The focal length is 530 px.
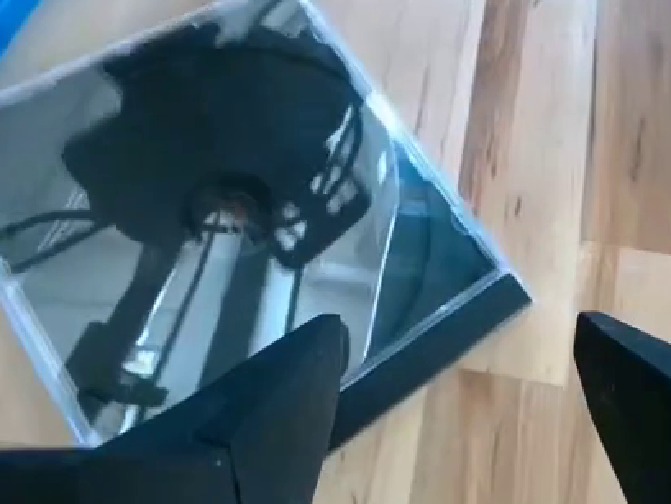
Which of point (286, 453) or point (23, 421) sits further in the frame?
point (23, 421)

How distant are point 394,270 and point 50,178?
0.114 metres

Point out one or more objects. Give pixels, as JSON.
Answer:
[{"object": "clear lid", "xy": [209, 191]}]

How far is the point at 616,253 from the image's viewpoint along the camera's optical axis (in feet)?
0.550

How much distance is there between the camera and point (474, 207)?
0.174 m

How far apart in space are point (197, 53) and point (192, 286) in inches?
3.28

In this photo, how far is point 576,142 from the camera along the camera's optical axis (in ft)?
0.587

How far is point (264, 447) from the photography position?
0.229 ft

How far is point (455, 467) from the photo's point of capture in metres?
0.154

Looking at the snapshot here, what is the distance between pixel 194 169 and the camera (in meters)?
0.182

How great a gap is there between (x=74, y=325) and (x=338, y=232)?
83mm

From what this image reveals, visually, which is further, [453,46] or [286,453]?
[453,46]

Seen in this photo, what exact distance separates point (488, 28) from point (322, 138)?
3.04 inches

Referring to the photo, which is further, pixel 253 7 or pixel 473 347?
pixel 253 7

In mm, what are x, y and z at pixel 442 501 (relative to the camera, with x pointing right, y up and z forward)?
(31, -72, 152)

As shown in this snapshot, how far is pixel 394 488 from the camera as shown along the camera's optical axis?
0.154 m

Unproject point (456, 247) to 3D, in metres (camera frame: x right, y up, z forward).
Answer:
(0.040, 0.002, 0.170)

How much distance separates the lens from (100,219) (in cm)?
17.9
